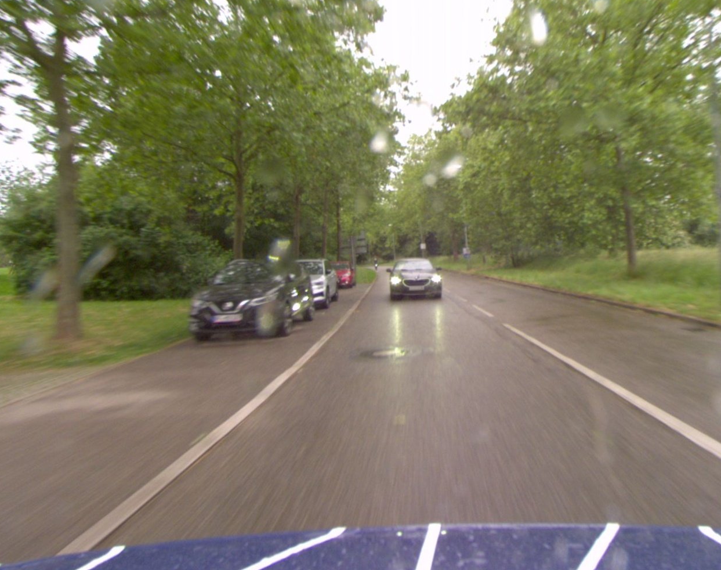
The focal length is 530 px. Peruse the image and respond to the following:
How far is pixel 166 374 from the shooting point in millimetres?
8449

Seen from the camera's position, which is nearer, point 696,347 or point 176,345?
point 696,347

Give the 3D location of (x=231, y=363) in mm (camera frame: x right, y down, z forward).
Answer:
(-1999, 1259, 9082)

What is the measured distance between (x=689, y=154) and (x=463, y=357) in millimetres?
9772

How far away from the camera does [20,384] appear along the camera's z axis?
344 inches

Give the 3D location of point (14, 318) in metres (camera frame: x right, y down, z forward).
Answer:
(-9.66, 0.93, 16.84)

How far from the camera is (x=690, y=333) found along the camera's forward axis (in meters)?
9.15

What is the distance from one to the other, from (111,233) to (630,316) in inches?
737

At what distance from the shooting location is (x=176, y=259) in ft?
78.7

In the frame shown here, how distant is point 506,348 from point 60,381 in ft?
22.8

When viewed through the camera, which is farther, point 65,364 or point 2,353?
point 2,353

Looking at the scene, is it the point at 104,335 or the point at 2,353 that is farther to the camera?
the point at 104,335

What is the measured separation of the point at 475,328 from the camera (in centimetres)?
1155

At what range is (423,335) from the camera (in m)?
11.1

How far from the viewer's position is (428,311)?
15684 mm

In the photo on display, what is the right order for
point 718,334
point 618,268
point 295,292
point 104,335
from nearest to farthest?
point 718,334
point 295,292
point 104,335
point 618,268

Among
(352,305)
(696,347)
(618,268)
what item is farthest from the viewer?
(618,268)

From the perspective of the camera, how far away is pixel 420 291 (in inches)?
728

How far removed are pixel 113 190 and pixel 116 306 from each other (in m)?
4.27

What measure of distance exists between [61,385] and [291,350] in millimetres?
3399

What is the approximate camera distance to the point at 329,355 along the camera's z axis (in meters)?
9.36

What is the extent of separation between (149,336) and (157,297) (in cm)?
1126

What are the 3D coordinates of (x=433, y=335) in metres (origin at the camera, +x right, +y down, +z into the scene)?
(1.59, 1.04, 10.88)
